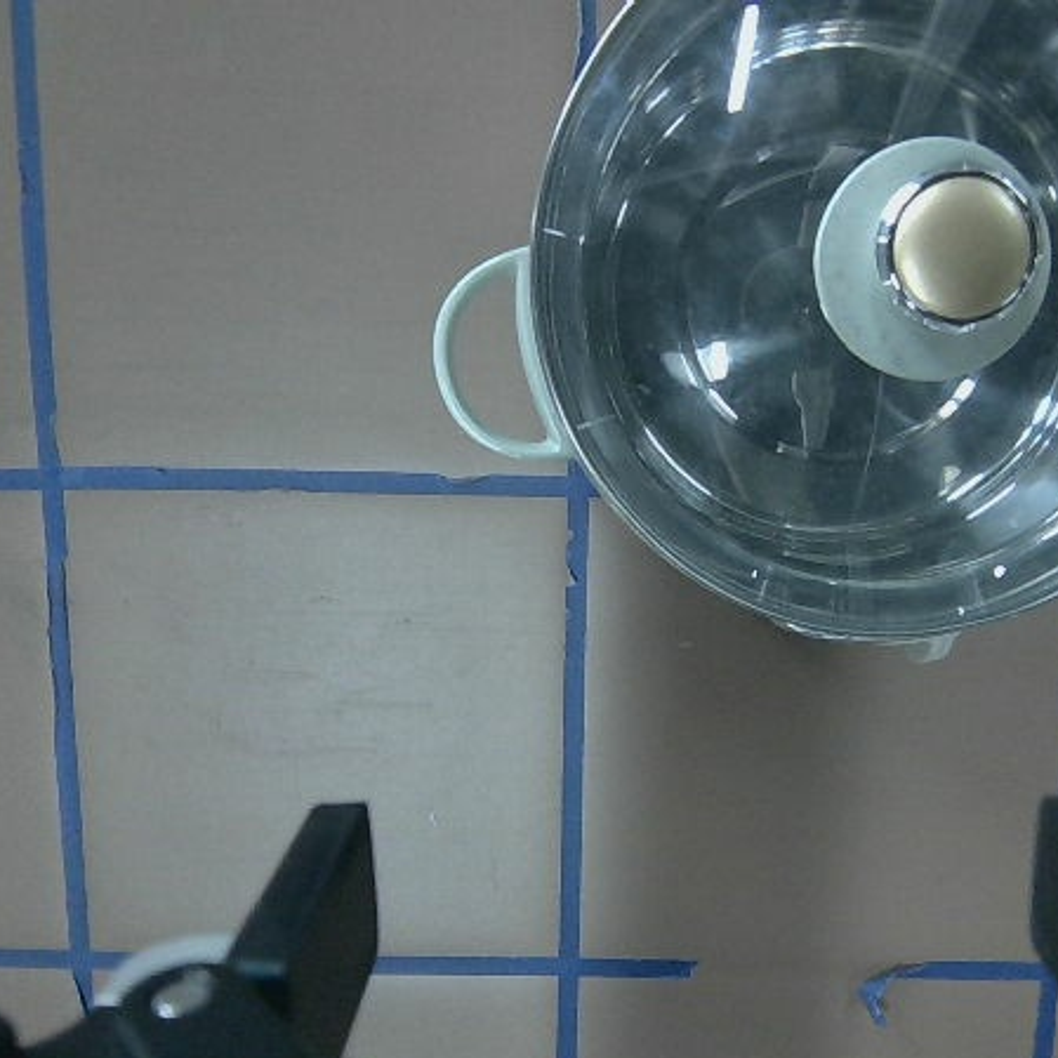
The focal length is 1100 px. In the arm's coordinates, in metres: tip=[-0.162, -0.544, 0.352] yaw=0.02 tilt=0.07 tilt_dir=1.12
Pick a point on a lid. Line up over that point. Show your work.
Lid: at (903, 293)
Going straight down, the gripper lands at: (640, 540)
Offset right in the picture: about 0.069 m
Offset up in the picture: about 0.090 m
Picture right, in the arm's axes = (cos(yaw), sin(yaw)) = (cos(0.02), sin(0.02)) = (1.000, 0.020)
Picture up, in the arm's axes = (-sin(yaw), cos(yaw)) = (-0.020, 1.000)
Move = offset right * picture right + offset up * picture up = 0.069 * (1.000, 0.020) + 0.090 * (-0.020, 1.000) = (0.067, 0.091) m
New position = tip + move = (-0.162, -0.544) + (0.067, 0.091) = (-0.095, -0.453) m
Length of the move = sqrt(0.067^2 + 0.091^2) = 0.113 m
Lined up to begin with (within 0.02 m)? 0.113 >= 0.02, so no
